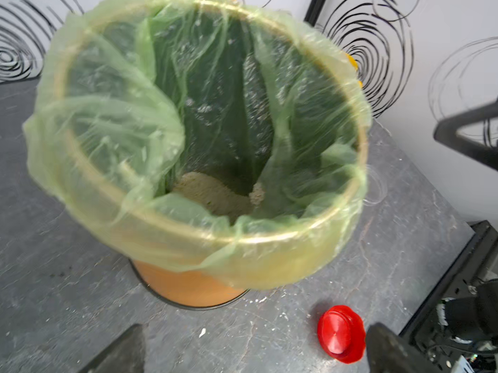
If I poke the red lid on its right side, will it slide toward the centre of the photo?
yes
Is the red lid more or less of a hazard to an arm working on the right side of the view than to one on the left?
more
